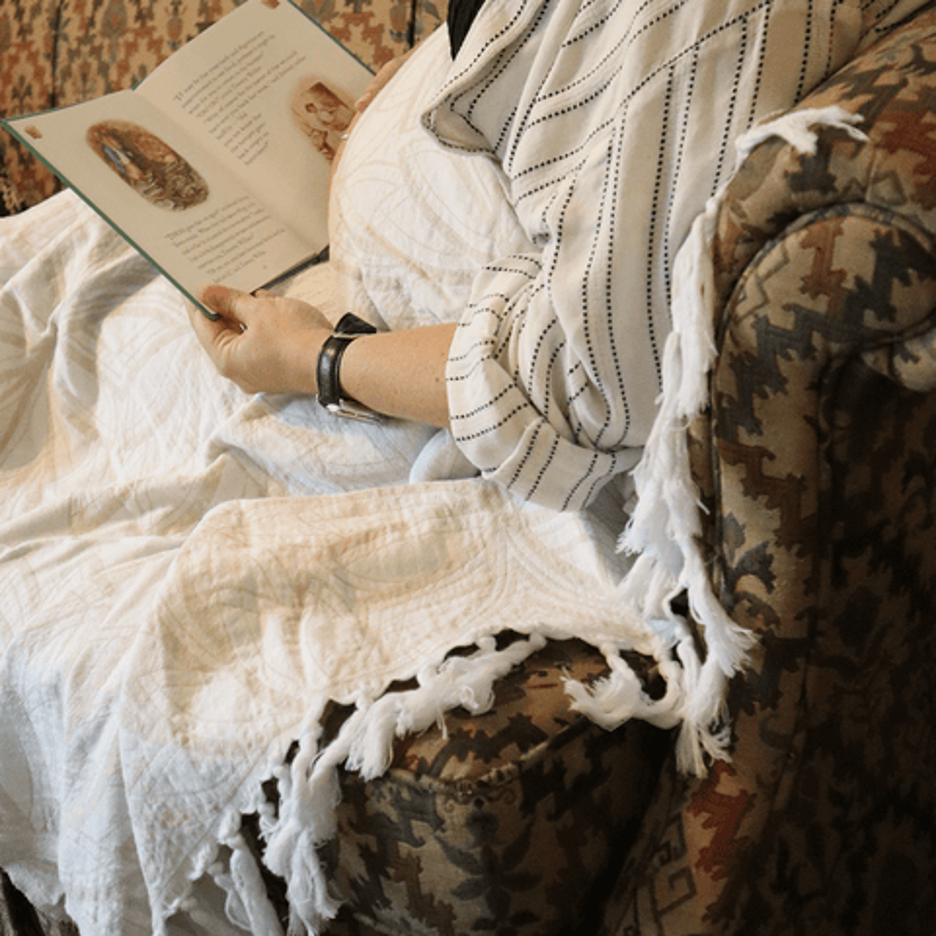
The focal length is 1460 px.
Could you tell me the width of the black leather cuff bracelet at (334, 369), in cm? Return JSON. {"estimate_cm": 1.6}
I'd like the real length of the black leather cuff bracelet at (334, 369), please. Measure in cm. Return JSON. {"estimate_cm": 7.0}
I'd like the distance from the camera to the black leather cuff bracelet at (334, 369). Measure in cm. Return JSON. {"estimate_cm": 100.0}
